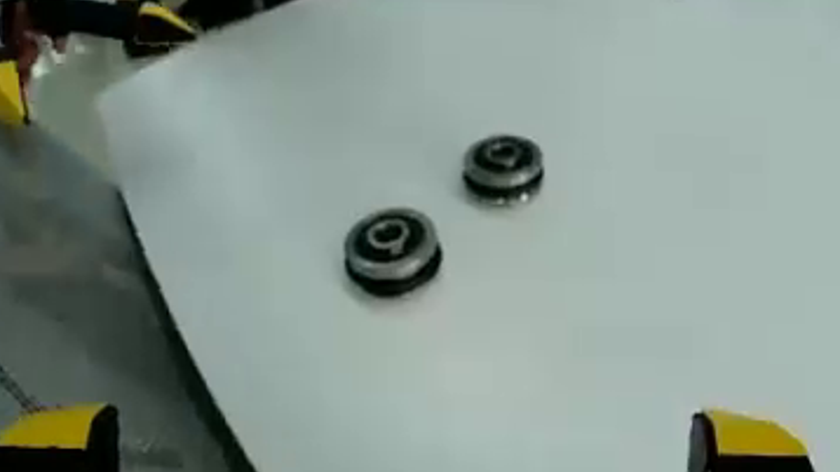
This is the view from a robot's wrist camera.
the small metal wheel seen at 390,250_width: 5 cm
